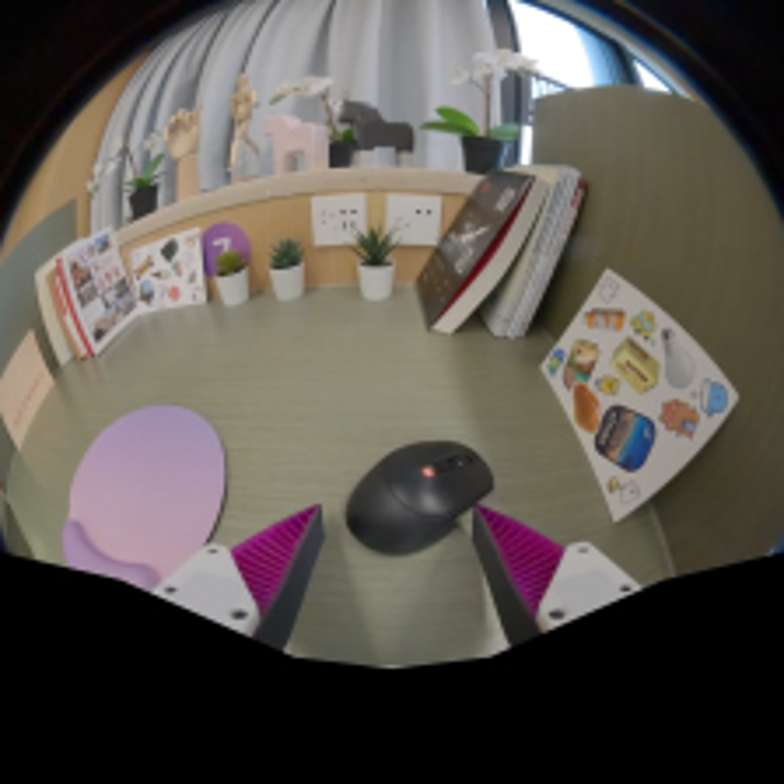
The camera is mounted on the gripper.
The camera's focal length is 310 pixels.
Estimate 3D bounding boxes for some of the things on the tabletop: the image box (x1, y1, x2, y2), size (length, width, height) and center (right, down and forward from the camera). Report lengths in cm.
- black computer mouse: [346, 441, 494, 553]; [9.7, 6.0, 3.8]; [1.9, 7.0, 19.6] cm

